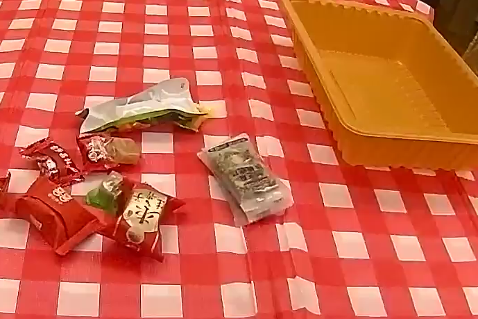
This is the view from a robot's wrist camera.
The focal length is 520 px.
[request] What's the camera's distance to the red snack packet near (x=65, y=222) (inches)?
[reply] 14.4 in
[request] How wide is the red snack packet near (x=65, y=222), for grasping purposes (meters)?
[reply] 0.035 m
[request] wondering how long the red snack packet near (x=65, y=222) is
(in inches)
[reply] 2.2 in
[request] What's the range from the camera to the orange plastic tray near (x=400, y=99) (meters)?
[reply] 0.581 m
